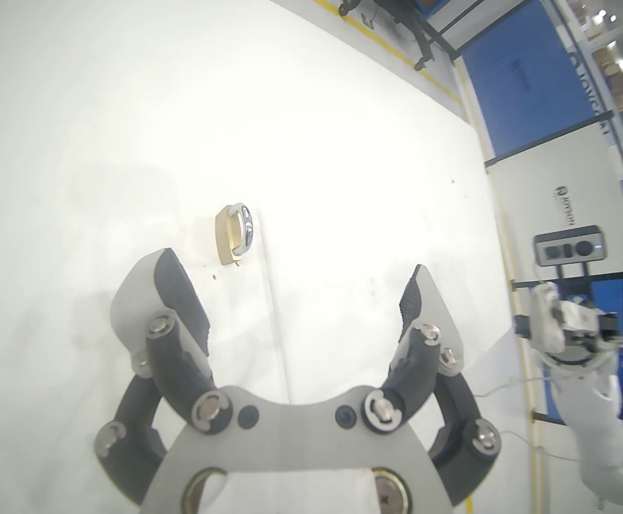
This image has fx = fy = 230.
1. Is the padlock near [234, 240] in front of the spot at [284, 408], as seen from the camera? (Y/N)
N.
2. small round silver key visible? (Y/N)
N.
